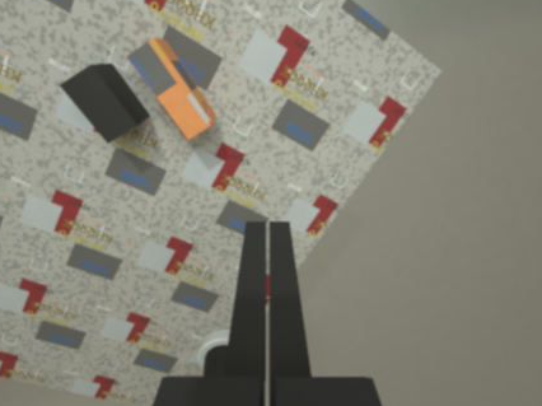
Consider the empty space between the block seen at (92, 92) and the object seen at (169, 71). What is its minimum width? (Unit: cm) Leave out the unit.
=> 3.4
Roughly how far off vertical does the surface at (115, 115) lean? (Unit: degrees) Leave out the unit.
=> 90
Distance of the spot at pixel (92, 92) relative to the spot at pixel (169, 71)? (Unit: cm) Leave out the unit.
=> 8.3
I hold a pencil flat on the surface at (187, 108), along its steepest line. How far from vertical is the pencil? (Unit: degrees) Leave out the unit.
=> 90
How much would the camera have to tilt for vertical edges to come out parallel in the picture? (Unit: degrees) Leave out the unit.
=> 63
